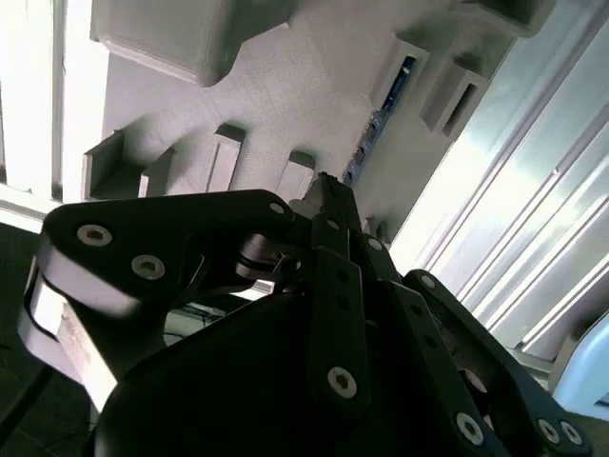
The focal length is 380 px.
1. Give me the range from the camera to the ram @ (x=383, y=113).
A: 35.7 centimeters B: 20.3 centimeters C: 11.5 centimeters D: 62.8 centimeters
B: 20.3 centimeters
2. Give me the range from the camera to the point at (x=504, y=275).
A: 28.9 centimeters B: 58.3 centimeters
A: 28.9 centimeters
3. Give me the range from the camera to the point at (x=209, y=23).
A: 2.4 centimeters B: 8.0 centimeters C: 1.3 centimeters D: 4.4 centimeters
B: 8.0 centimeters
